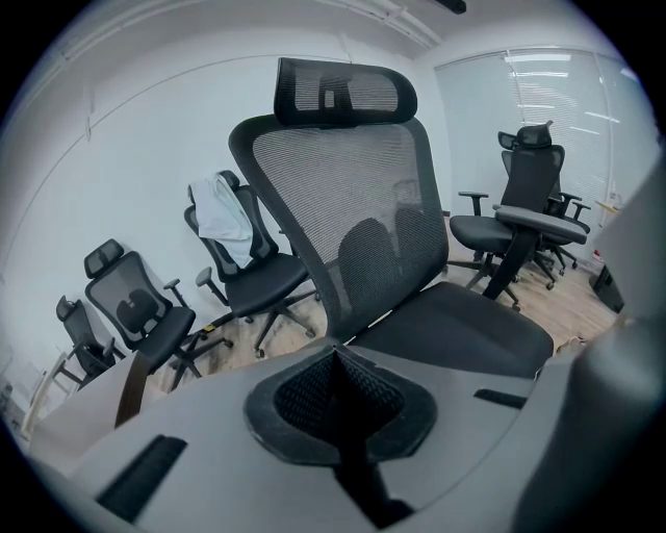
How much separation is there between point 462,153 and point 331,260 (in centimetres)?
268.2

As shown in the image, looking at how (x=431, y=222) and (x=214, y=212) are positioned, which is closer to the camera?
(x=431, y=222)

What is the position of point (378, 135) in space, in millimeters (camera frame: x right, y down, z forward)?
(111, -327, 309)

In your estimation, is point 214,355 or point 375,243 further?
point 214,355

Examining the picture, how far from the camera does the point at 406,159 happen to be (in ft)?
1.12

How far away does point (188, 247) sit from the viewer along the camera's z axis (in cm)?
94.0

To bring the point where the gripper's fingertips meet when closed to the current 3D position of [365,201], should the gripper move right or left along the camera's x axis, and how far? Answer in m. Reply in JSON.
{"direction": "right", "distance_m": 0.064}

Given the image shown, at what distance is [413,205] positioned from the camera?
0.37m

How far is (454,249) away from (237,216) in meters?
1.85

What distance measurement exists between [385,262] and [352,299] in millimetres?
118

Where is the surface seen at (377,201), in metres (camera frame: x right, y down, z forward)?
(0.101, -0.154, 0.334)

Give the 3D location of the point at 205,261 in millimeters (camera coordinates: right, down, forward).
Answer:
(-1004, -58, 1044)

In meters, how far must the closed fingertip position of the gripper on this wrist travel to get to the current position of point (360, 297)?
0.24

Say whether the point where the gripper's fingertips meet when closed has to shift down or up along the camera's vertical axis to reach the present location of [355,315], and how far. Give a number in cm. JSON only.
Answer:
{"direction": "down", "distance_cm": 5.4}

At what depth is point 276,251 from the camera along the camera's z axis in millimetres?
1153

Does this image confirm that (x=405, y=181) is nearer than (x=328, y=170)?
No

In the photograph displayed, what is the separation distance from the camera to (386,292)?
1.251 ft

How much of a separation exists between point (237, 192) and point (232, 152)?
934mm

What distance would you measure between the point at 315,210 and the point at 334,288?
15.7cm

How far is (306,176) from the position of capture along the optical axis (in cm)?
27.5

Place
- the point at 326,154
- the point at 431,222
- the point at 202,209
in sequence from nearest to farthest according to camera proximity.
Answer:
the point at 326,154 < the point at 431,222 < the point at 202,209

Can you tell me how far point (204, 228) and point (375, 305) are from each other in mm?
1048

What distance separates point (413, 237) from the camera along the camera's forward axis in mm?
382

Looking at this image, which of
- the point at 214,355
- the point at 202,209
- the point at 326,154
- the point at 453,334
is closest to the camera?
the point at 326,154

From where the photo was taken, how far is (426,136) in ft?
1.14

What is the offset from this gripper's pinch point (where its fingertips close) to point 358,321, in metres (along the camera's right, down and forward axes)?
(0.053, 0.071, 0.252)

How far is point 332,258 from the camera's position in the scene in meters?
0.31
